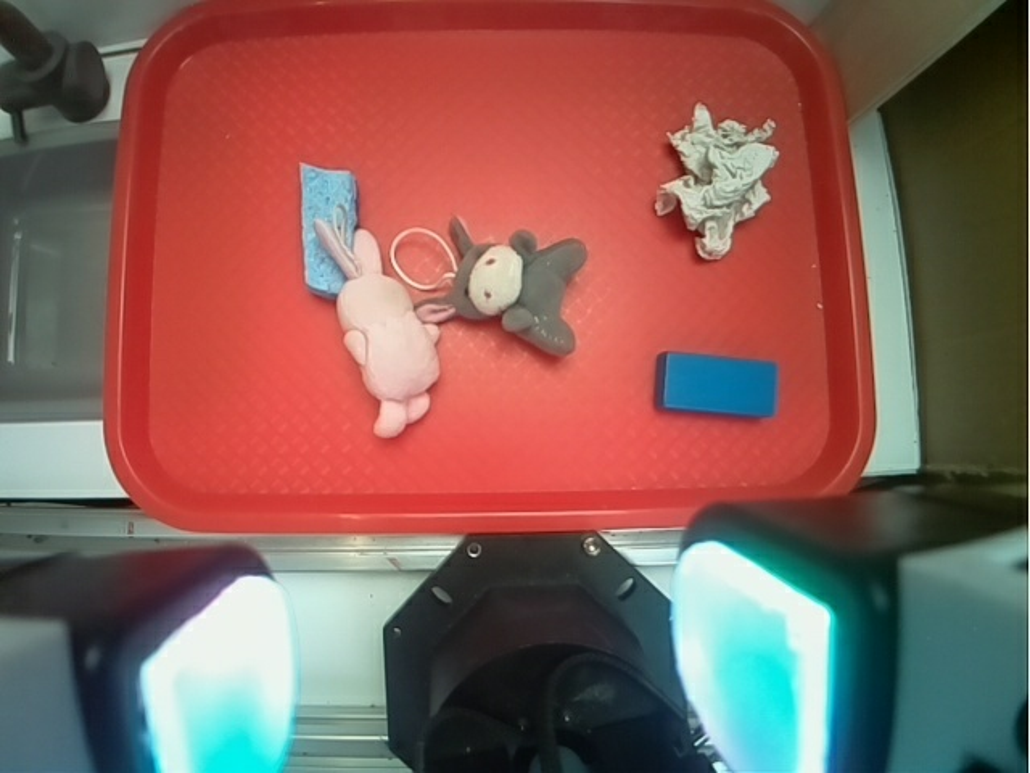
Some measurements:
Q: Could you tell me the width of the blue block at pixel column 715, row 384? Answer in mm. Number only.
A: 31
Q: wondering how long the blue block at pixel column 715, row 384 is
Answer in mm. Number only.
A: 66
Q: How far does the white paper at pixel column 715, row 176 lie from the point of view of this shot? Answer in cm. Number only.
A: 26.9
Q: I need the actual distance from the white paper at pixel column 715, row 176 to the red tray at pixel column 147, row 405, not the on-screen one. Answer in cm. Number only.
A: 32.7
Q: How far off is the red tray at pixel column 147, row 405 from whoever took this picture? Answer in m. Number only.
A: 0.283
